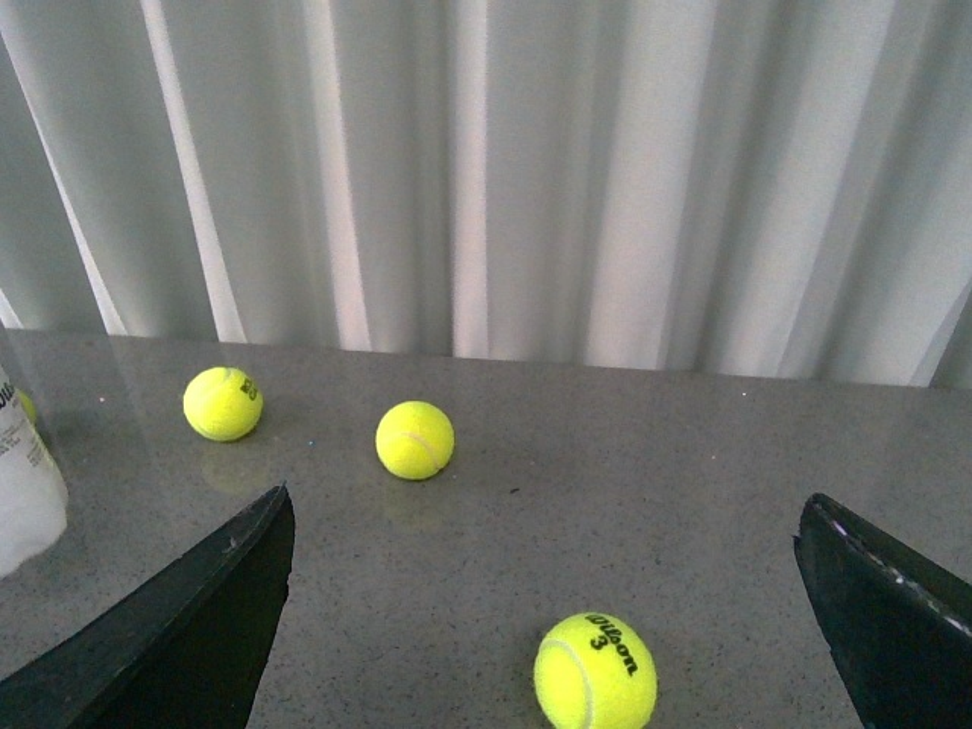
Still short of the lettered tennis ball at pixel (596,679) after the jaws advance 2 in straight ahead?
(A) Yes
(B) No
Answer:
(A)
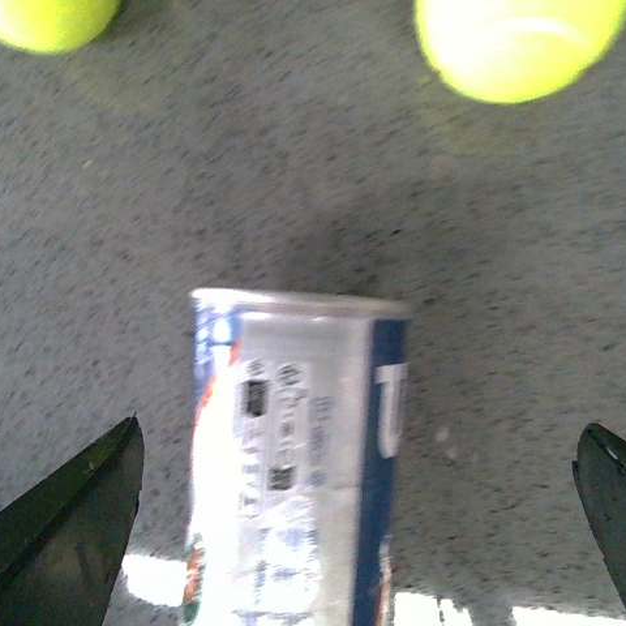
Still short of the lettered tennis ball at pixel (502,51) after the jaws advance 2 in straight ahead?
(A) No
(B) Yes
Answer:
(B)
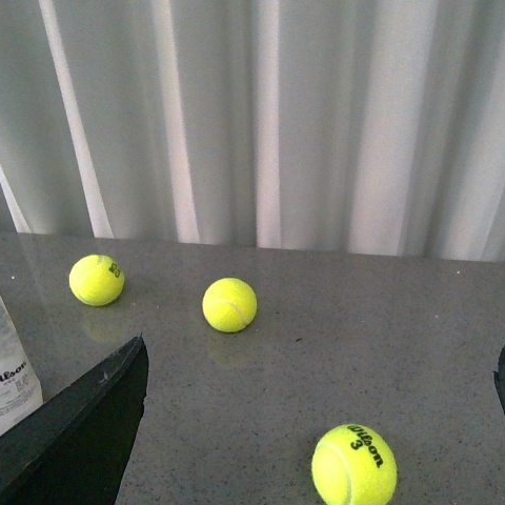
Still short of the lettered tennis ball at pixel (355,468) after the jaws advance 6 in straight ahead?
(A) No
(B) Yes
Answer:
(A)
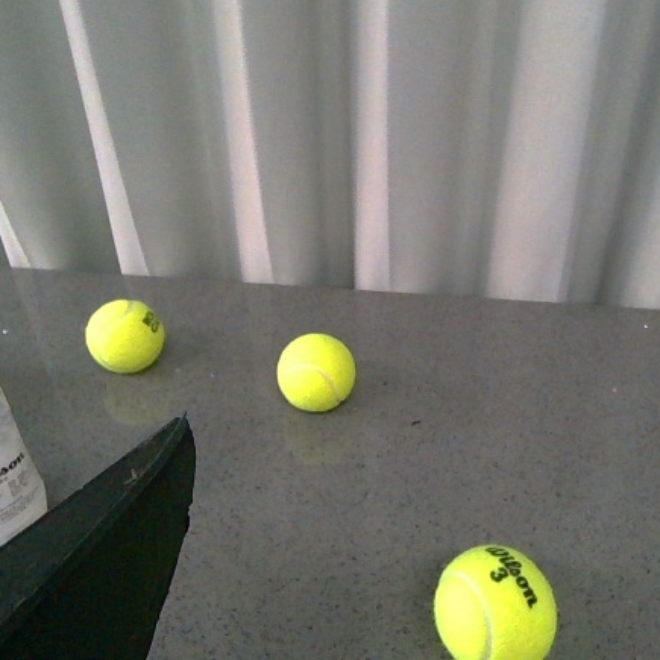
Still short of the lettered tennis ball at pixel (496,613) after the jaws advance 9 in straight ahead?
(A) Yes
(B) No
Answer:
(B)
